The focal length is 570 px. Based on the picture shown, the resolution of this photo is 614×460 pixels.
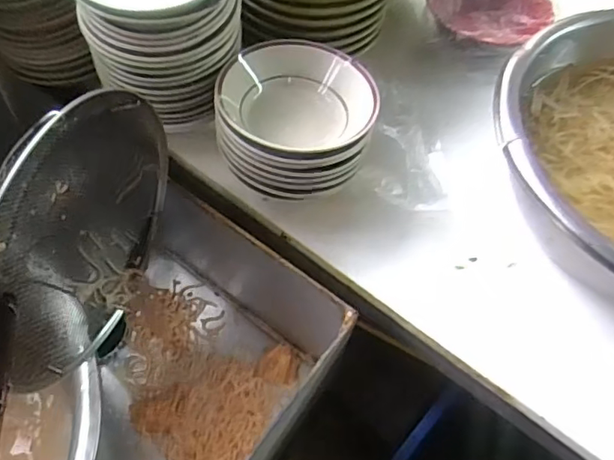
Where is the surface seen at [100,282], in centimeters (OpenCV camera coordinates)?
(-23.1, 5.9, 61.2)

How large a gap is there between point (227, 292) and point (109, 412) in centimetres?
22.0

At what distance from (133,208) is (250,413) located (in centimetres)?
30.2

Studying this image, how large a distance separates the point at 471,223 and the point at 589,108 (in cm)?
20.7

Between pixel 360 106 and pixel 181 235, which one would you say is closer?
pixel 360 106

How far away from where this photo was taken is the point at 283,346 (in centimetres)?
75.6

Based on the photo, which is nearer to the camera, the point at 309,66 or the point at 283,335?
the point at 309,66

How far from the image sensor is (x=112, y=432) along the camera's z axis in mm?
701

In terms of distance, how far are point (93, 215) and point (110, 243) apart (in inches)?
1.60

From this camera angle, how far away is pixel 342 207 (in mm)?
665

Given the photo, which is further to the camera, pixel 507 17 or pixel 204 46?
pixel 507 17

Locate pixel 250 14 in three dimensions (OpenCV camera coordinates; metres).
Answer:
(-0.065, -0.245, 0.641)

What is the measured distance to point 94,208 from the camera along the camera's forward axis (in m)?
0.591

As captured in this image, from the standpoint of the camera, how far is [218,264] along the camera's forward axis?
80.3 centimetres

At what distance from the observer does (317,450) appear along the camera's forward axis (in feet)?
3.958

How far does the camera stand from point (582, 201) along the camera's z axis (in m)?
0.654

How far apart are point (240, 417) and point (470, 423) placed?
0.304m

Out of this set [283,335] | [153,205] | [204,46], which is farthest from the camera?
[283,335]

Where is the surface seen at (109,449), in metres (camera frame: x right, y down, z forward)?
(-0.250, 0.279, 0.695)

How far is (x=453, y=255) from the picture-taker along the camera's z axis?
2.156ft

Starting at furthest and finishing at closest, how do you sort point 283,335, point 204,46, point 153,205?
point 283,335, point 153,205, point 204,46

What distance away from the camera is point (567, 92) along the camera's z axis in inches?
28.60

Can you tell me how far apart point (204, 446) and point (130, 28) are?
49.1 centimetres
